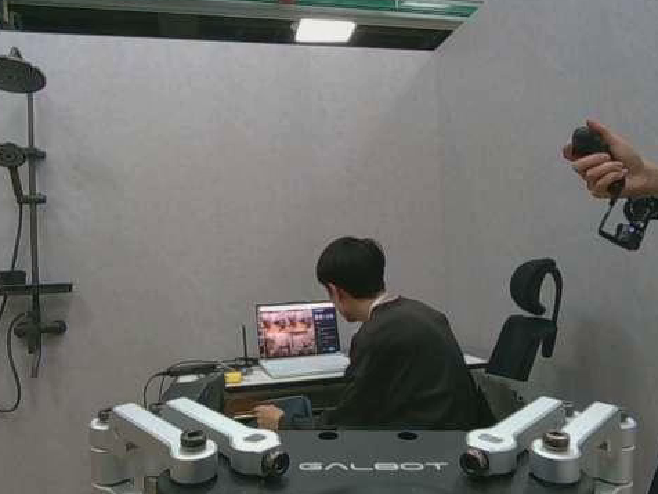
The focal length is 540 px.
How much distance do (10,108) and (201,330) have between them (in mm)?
1214

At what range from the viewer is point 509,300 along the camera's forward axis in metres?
2.093

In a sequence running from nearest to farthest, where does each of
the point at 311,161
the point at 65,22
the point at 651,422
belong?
the point at 651,422 < the point at 311,161 < the point at 65,22

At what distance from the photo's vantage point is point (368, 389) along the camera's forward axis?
1.446 meters

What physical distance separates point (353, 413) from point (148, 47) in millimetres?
1795

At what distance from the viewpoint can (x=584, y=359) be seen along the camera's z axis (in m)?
1.698

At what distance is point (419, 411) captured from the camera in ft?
4.831

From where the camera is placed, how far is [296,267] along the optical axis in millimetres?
2483

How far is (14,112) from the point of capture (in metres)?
2.242

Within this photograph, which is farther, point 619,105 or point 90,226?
point 90,226

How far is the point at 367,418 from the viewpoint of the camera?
4.796 feet

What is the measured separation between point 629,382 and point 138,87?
216.7cm

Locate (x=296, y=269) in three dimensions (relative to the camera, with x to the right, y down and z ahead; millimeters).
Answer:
(-147, 101, 2482)

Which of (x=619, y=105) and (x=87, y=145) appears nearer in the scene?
(x=619, y=105)

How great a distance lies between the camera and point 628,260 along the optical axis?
59.33 inches

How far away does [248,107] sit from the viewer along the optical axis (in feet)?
8.092

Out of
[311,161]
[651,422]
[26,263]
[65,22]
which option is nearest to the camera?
[651,422]

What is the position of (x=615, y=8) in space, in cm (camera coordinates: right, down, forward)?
(80.8, -67.0, 152.8)

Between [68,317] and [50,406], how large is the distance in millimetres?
372

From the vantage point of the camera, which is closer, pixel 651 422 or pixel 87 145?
pixel 651 422

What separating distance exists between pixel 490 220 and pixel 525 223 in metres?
0.247

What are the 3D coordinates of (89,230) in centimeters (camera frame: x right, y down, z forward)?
(-101.5, -7.0, 228.8)

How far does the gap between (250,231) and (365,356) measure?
3.757 ft
